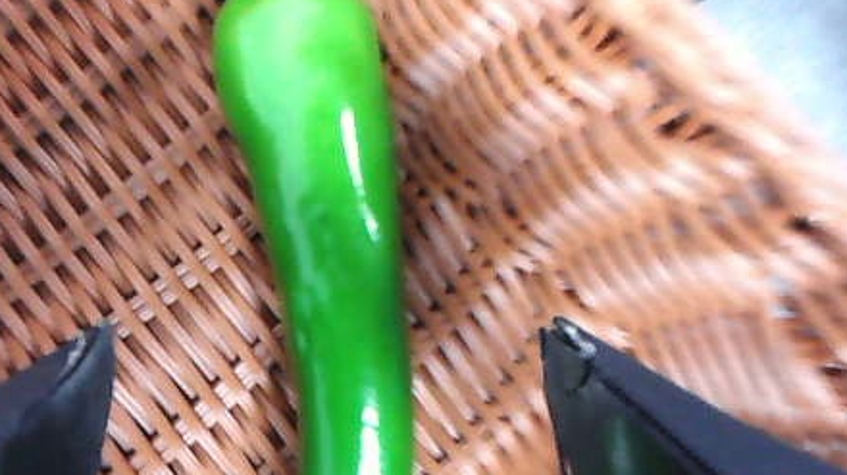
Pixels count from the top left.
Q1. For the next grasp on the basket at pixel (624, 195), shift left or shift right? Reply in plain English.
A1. With the gripper as reference, the basket at pixel (624, 195) sits to the right.

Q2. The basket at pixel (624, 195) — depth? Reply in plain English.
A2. In this image, the depth of the basket at pixel (624, 195) is roughly 165 millimeters.

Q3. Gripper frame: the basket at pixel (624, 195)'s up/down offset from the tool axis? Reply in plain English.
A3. On the wrist cam picture, the basket at pixel (624, 195) is away from where the fingers aim, vertically, by 9 millimeters up.

